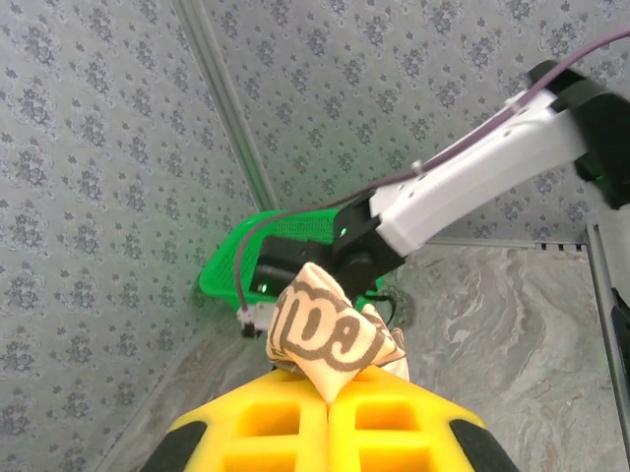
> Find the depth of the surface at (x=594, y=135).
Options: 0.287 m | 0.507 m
0.287 m
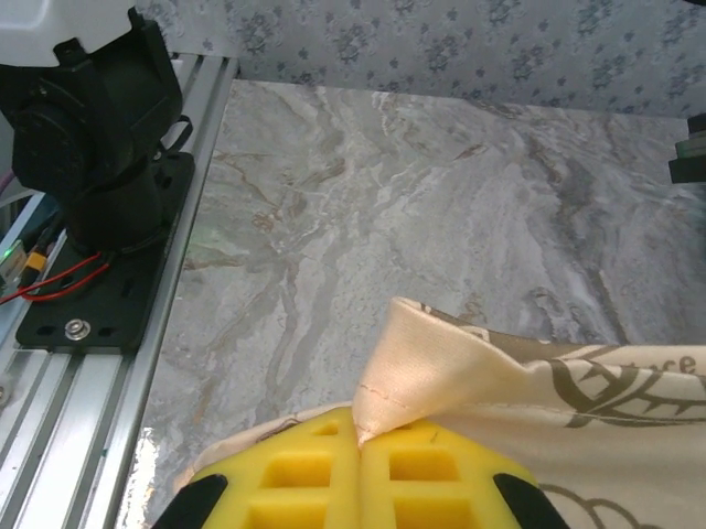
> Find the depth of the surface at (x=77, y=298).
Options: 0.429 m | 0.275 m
0.275 m
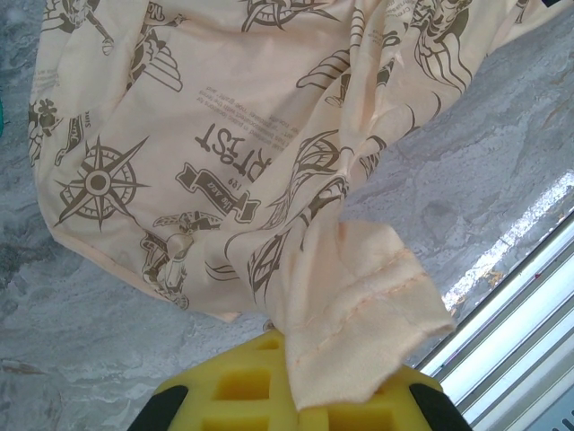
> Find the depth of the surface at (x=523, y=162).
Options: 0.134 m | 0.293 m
0.293 m
